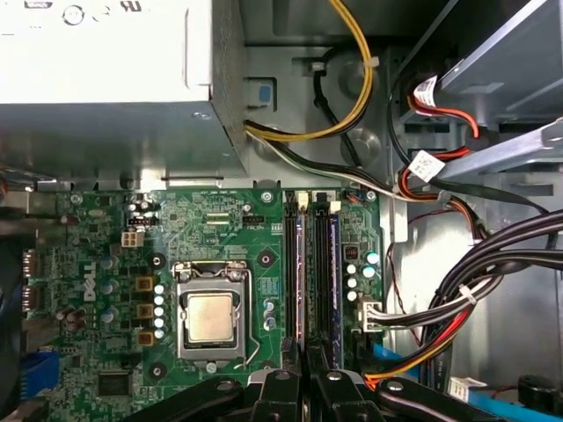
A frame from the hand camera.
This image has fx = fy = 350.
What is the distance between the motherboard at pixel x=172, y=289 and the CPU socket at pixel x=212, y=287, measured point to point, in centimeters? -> 2.8
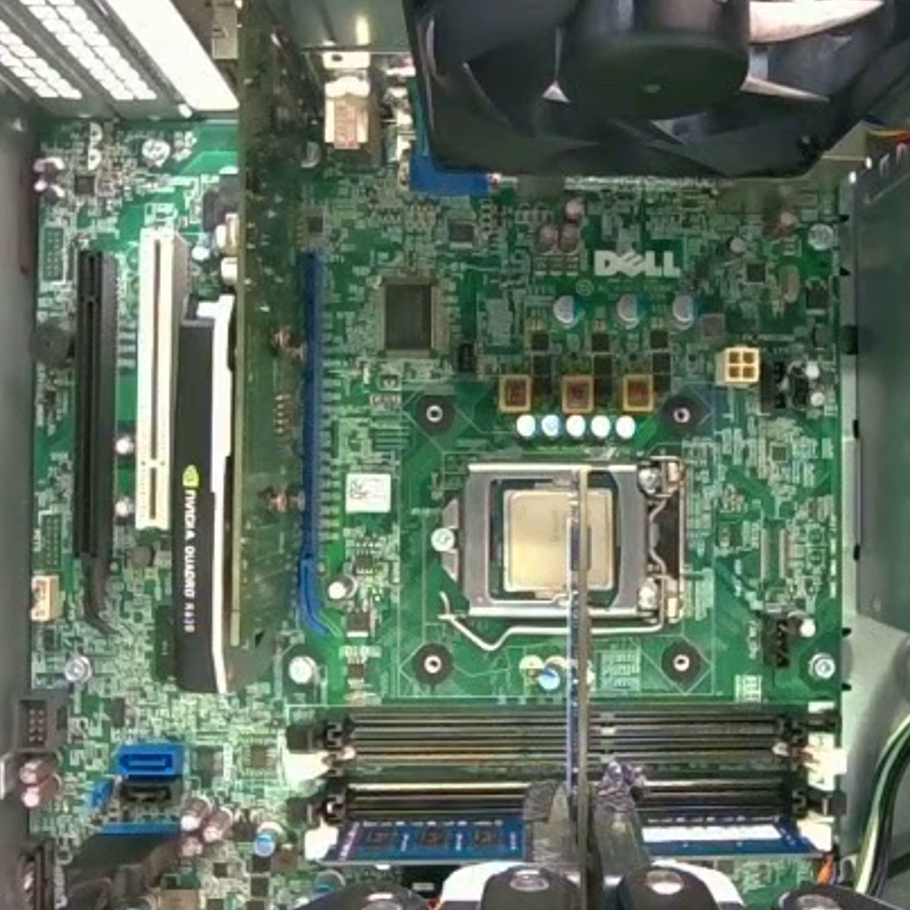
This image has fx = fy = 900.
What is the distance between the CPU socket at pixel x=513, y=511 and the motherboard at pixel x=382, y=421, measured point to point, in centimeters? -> 4.8
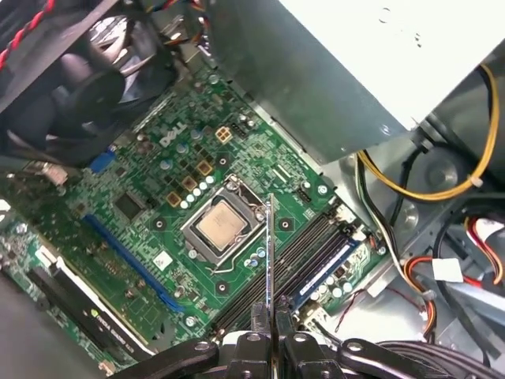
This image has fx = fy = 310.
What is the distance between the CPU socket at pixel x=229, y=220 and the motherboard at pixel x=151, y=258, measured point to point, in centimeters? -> 7.3
